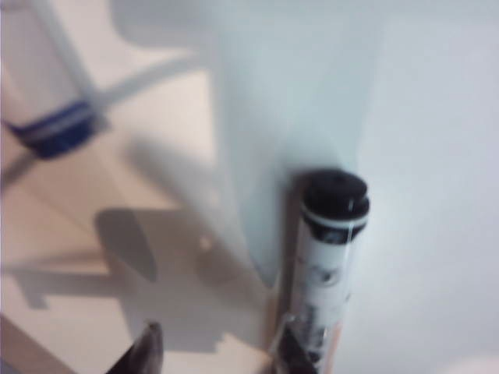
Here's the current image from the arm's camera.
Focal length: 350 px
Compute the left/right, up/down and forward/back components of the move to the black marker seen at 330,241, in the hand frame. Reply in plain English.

For the jaws to reach the black marker seen at 330,241, they need to travel 27 mm right, 28 mm up and 2 mm forward.

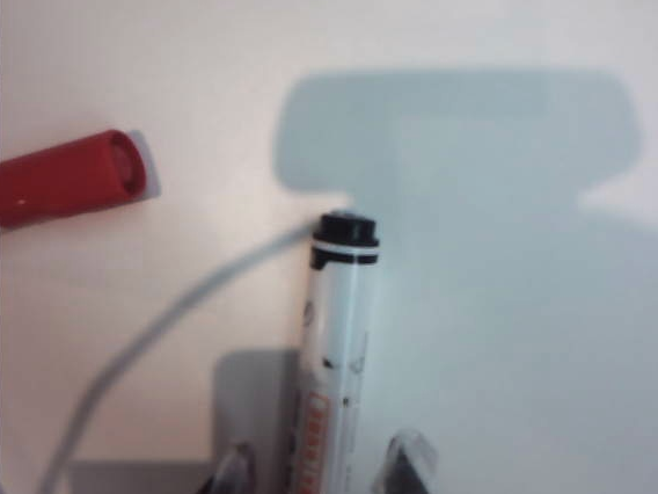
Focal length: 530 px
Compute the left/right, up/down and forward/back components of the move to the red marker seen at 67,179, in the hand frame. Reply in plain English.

For the jaws to reach the red marker seen at 67,179, they need to travel 56 mm left, 34 mm up and 39 mm forward.

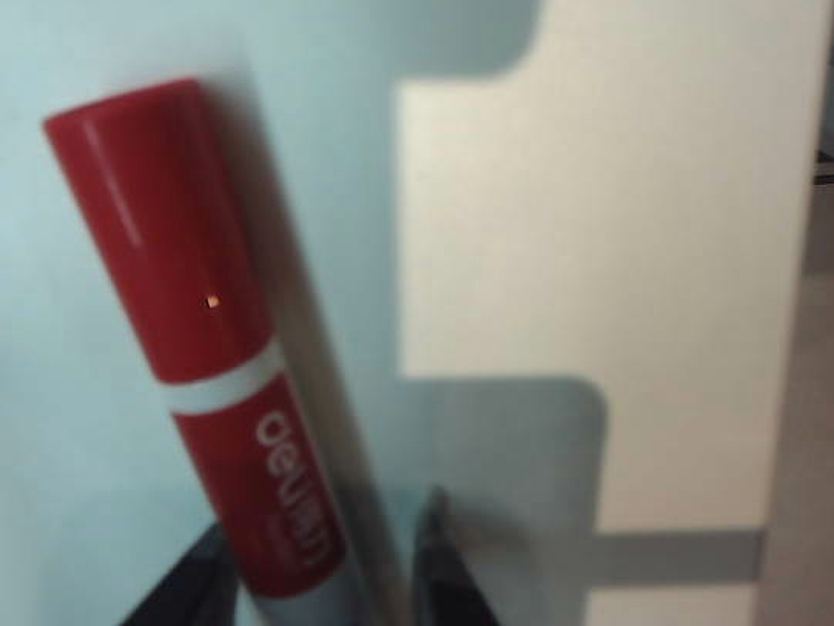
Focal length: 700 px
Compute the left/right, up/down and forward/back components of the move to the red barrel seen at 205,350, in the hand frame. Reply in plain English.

For the jaws to reach the red barrel seen at 205,350, they need to travel 11 mm left, 34 mm up and 4 mm back.

